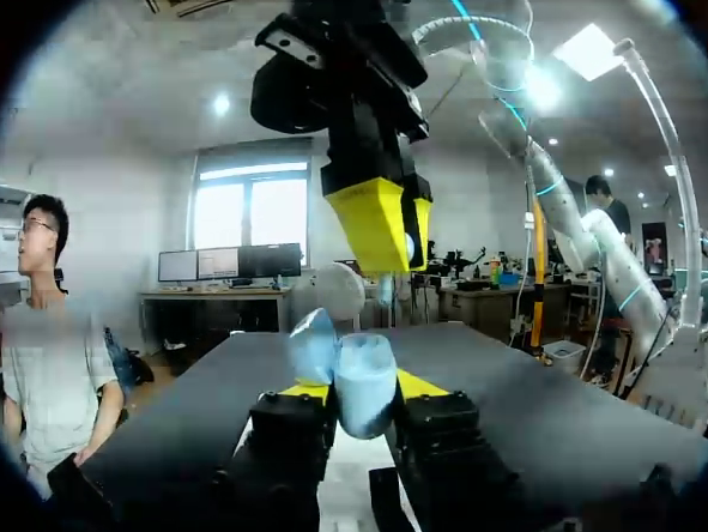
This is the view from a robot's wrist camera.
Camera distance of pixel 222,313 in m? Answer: 2.53
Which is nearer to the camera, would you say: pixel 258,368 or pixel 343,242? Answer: pixel 258,368
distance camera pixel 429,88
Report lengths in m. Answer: 1.84
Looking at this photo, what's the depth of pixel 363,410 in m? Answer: 0.09
